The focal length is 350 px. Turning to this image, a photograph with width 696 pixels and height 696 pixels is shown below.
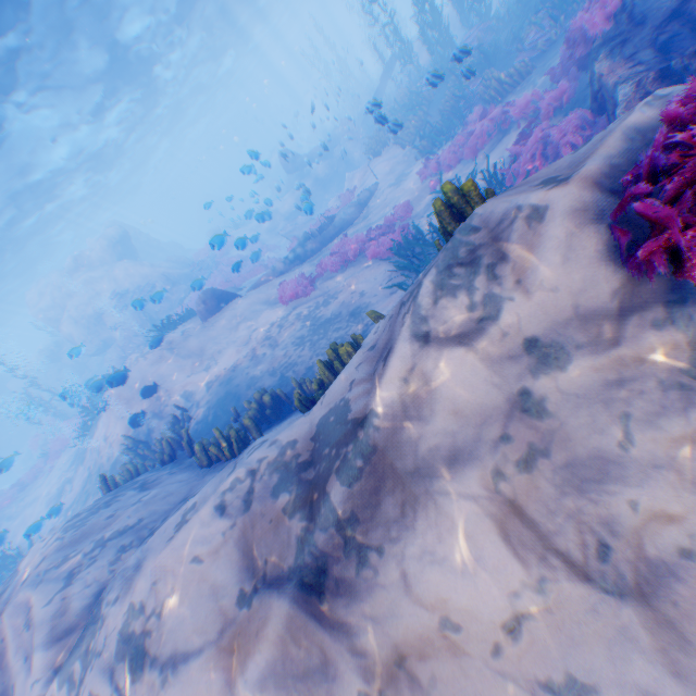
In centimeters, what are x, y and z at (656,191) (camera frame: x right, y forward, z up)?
(184, 207, 93)

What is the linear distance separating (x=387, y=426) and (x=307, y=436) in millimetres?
1202

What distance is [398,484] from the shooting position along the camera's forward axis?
2.35m

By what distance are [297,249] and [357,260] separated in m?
4.11

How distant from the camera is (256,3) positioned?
32281mm

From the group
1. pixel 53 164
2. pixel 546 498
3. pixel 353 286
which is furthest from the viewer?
pixel 53 164

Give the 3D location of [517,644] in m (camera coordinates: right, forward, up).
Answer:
(0.92, 1.89, -1.61)

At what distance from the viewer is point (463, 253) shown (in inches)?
101

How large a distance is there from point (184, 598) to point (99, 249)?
32244mm

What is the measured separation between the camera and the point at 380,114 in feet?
36.1

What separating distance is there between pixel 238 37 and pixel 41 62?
29.1 m

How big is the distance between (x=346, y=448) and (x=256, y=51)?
206ft

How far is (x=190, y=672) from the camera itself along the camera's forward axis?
261cm

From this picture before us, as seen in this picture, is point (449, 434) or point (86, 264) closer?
point (449, 434)

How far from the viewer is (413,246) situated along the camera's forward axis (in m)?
9.88

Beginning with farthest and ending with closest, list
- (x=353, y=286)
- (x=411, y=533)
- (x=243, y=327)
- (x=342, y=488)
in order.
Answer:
(x=243, y=327) > (x=353, y=286) > (x=342, y=488) > (x=411, y=533)

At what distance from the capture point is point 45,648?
4.02 m

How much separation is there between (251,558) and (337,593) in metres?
0.92

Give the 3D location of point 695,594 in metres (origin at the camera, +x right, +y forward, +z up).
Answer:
(1.67, 1.67, -1.18)

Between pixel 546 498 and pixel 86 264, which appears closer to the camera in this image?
pixel 546 498

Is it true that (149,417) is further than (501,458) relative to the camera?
Yes

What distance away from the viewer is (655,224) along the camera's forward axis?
1.69 m

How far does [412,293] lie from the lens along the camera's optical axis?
2.91 meters
